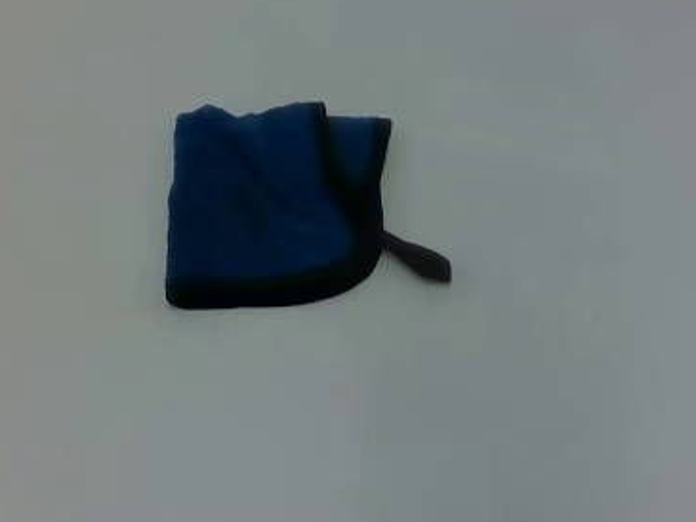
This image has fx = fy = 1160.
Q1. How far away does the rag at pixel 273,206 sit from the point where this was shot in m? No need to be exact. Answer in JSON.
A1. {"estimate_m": 0.58}

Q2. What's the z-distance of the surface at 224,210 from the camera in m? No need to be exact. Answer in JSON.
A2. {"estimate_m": 0.58}

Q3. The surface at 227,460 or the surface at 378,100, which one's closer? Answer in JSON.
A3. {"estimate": "surface at 227,460"}

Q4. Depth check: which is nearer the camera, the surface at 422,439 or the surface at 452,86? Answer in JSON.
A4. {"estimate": "surface at 422,439"}

